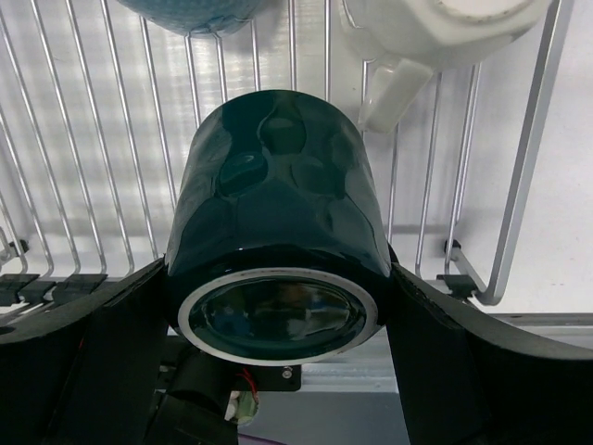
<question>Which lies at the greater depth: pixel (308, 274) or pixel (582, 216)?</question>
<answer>pixel (582, 216)</answer>
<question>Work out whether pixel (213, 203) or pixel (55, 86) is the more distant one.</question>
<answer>pixel (55, 86)</answer>
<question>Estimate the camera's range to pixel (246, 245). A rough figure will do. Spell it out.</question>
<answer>ninety-nine millimetres</answer>
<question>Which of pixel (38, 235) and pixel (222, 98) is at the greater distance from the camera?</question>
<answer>pixel (38, 235)</answer>
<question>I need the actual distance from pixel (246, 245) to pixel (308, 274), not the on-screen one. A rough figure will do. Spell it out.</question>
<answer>nineteen millimetres</answer>
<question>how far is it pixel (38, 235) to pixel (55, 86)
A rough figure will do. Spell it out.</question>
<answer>one hundred forty-eight millimetres</answer>
